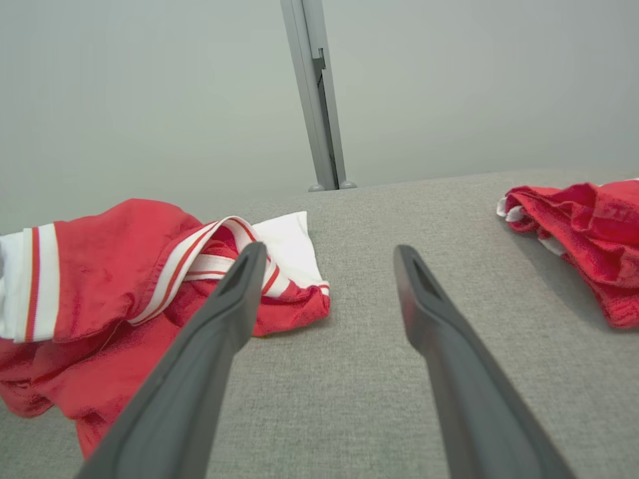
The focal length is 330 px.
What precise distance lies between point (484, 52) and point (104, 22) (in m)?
0.685

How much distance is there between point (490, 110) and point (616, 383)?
551 mm

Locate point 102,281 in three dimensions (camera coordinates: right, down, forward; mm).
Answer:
(-126, 25, 192)

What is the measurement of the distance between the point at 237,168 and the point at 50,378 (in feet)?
1.891

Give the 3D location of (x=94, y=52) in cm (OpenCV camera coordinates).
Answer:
(-43.5, -36.2, 62.3)

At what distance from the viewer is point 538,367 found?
0.545ft

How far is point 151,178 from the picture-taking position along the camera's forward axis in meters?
0.761

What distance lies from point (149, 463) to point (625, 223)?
22.7cm

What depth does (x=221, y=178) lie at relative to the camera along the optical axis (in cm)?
73.4

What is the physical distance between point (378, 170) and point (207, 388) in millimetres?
652

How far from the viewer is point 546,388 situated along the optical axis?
15.6 cm

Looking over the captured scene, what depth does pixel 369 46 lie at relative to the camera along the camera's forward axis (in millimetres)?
550

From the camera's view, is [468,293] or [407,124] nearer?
[468,293]

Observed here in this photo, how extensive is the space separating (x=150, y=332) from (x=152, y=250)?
53 millimetres

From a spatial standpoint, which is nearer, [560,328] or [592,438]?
[592,438]

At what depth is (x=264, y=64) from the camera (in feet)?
1.946

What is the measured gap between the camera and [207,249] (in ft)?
0.841

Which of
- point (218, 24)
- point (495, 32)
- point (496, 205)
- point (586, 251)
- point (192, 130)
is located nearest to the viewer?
point (586, 251)

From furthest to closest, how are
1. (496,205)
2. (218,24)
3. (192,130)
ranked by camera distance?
(192,130) > (218,24) > (496,205)

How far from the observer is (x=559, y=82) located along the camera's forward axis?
1.742 ft

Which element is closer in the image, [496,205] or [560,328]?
[560,328]

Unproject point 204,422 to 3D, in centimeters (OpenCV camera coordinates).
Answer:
(-2.3, 3.6, 6.5)

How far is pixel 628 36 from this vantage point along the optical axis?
47.4 cm
